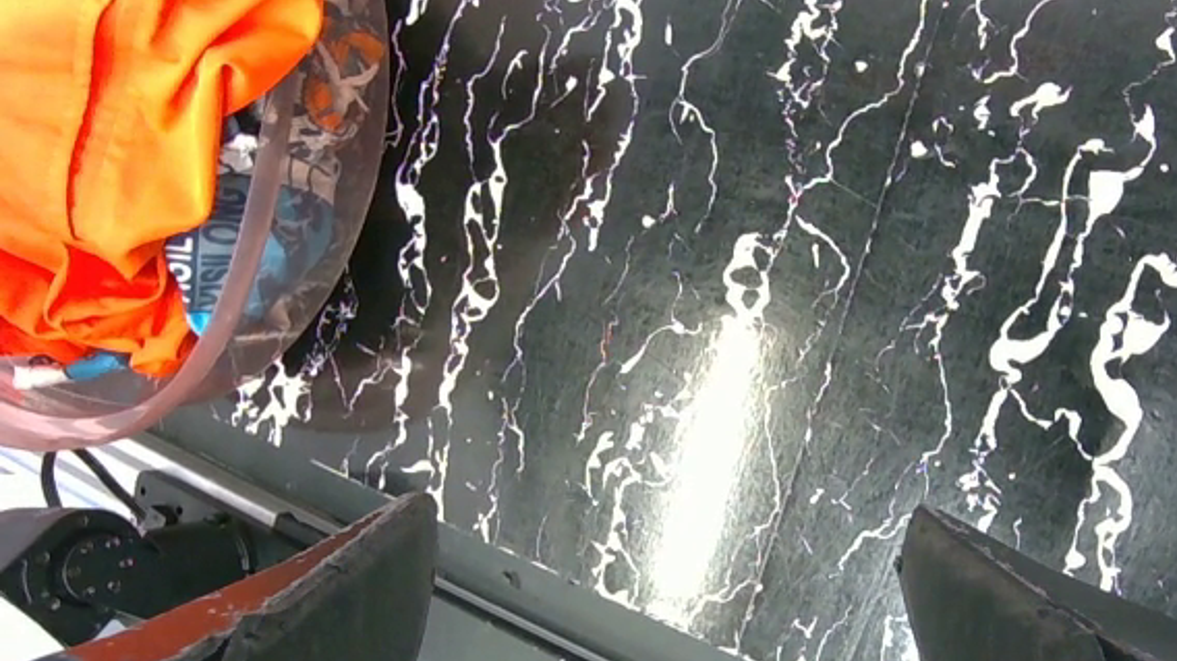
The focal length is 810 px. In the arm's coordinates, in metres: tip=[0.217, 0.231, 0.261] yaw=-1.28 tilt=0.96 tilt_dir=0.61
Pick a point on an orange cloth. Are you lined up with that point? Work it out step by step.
Orange cloth: at (150, 21)
Going straight down, the gripper lands at: (893, 465)
Gap right in the image ≈ -0.262 m
Gap up in the image ≈ 0.186 m
Image right, in the arm's axes = (cos(yaw), sin(yaw)) = (cos(-1.28), sin(-1.28)) = (0.287, -0.958)
Image up, in the arm's axes = (-sin(yaw), cos(yaw)) = (0.958, 0.287)
Move = gap right × image right + gap up × image up = -0.262 × (0.287, -0.958) + 0.186 × (0.958, 0.287) = (0.103, 0.304) m
New position = tip + move = (0.217, 0.231) + (0.103, 0.304) = (0.320, 0.535) m
Distance to move = √(0.103² + 0.304²) = 0.321 m
Lined up (within 0.02 m)? 0.321 ≥ 0.02, so no
